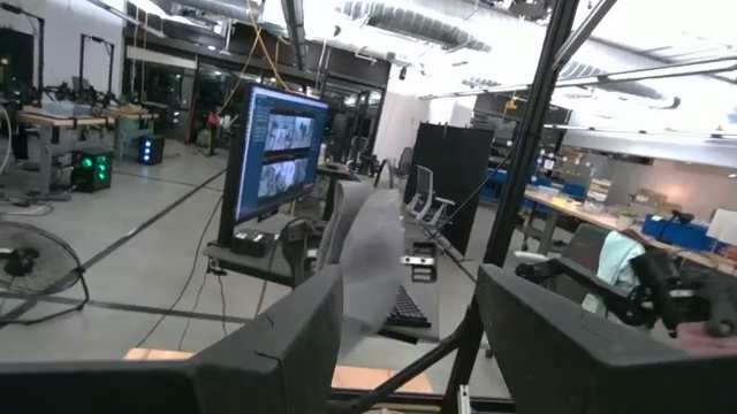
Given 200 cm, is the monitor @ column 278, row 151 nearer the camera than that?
yes

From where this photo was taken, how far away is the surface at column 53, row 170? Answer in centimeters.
About 447.8 cm.

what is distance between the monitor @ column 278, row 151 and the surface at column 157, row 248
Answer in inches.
approx 111.4 in

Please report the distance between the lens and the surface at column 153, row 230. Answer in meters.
Maybe 3.928 m.

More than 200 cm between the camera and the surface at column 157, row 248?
yes

